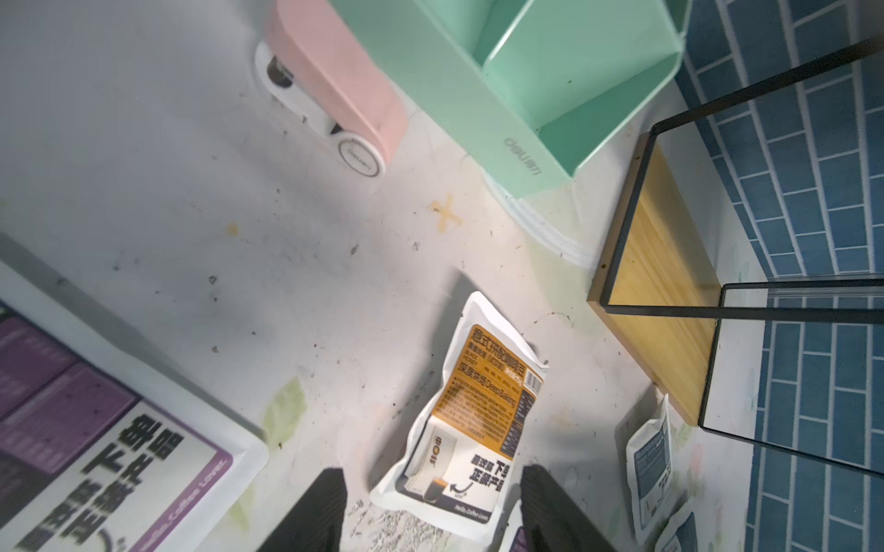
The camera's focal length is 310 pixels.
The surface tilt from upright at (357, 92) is 80°.
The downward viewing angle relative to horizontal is 54°.
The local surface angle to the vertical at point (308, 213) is 90°.
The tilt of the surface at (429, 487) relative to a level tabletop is 13°.
